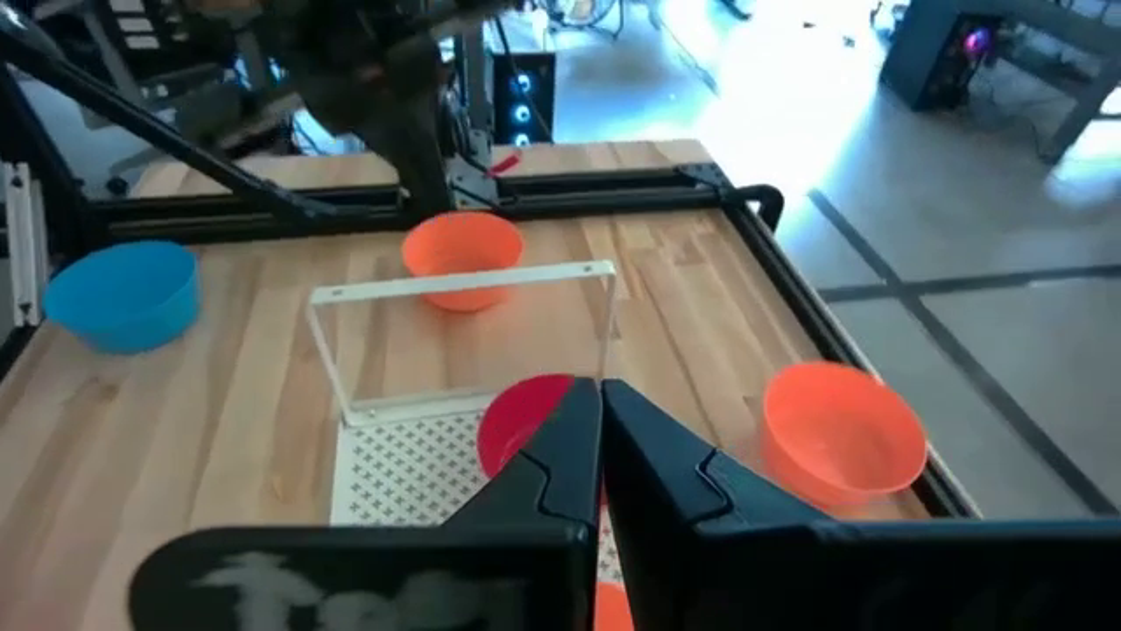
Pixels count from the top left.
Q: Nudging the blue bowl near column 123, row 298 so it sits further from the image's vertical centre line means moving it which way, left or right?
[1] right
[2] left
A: [2]
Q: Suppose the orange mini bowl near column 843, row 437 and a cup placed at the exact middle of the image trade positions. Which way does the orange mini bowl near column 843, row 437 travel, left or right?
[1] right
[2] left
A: [2]
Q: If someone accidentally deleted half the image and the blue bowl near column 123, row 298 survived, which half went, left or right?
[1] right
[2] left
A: [1]
